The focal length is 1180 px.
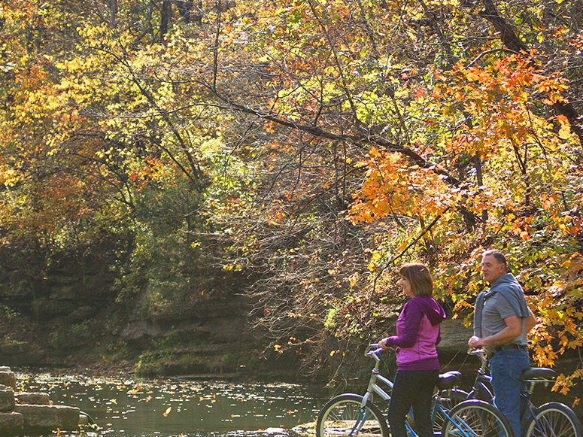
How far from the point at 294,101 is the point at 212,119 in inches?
346

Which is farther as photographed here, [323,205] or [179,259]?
[179,259]

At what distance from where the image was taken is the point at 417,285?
9792 millimetres

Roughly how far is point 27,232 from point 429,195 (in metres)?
20.2

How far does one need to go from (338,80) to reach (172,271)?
39.8ft

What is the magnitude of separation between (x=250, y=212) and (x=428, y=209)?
8.77 meters

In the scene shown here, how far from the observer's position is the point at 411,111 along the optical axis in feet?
57.7

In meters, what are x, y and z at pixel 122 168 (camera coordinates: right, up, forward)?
(-4.76, 1.40, 32.97)

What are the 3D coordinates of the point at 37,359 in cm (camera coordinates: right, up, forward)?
(-740, -414, 3404)

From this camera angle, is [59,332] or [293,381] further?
[59,332]

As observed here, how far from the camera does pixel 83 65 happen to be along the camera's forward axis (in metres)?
30.8

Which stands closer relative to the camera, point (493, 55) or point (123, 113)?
point (493, 55)

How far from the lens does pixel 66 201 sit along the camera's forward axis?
3158 centimetres

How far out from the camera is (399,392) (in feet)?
31.8

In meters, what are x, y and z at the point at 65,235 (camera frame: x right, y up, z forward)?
(-6.66, -0.52, 34.28)

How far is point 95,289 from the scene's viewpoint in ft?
116

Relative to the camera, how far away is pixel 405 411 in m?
9.71

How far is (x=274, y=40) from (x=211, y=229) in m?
10.1

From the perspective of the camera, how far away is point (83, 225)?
34319 millimetres

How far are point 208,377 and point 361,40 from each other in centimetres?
1167

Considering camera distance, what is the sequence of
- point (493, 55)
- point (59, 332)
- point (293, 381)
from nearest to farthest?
point (493, 55) → point (293, 381) → point (59, 332)

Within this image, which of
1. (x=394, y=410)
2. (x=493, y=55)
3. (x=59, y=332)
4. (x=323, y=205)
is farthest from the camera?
(x=59, y=332)

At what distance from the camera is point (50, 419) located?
17.4 m
